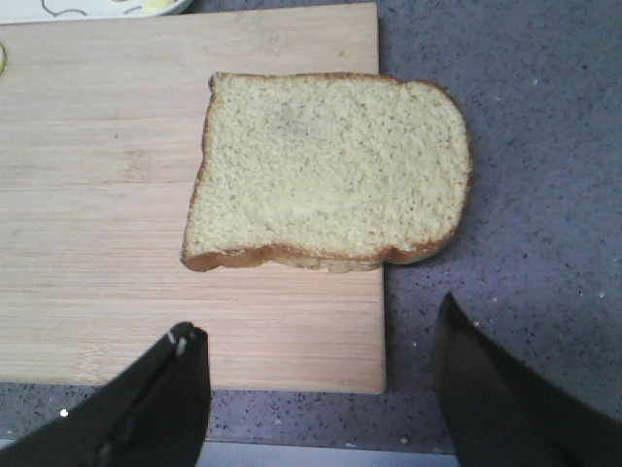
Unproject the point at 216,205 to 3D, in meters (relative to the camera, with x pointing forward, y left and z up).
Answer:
(0.246, 0.047, 0.008)

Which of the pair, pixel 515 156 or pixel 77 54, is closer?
pixel 515 156

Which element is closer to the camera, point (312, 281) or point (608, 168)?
point (312, 281)

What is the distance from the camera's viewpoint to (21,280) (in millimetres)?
258

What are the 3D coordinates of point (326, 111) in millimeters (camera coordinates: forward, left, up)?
(263, -10, 61)

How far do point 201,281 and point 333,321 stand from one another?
7.2 centimetres

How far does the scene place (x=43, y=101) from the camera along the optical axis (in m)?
0.307

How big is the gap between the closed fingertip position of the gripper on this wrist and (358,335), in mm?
115

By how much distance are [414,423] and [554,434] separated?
0.171 m

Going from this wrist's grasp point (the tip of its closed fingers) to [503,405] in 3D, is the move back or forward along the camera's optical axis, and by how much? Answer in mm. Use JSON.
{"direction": "back", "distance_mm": 39}

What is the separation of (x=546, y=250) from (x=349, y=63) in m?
0.155

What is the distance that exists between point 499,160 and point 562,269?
0.069 metres

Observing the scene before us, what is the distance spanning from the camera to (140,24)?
32.5cm

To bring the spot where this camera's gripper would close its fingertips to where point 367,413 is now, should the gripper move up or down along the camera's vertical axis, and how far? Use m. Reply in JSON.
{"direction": "down", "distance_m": 0.058}

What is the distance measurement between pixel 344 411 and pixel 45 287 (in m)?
0.168

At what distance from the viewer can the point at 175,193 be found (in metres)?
0.272

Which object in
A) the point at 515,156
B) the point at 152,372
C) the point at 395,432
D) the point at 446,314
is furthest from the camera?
the point at 515,156

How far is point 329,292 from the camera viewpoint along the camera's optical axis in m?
0.239

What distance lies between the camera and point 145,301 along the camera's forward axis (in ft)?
0.810

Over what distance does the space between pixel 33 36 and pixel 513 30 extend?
0.321 m

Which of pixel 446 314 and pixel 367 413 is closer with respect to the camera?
pixel 446 314

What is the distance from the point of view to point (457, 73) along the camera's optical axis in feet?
0.988

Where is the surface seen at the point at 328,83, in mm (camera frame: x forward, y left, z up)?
(269, -12, 78)

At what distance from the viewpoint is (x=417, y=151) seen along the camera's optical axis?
9.65 inches

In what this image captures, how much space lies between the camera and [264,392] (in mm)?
236

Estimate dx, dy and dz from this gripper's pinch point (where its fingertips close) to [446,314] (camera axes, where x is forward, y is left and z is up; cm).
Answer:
(-0.5, -2.9, 1.1)

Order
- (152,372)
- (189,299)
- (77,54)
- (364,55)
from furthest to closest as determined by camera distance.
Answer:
(77,54)
(364,55)
(189,299)
(152,372)
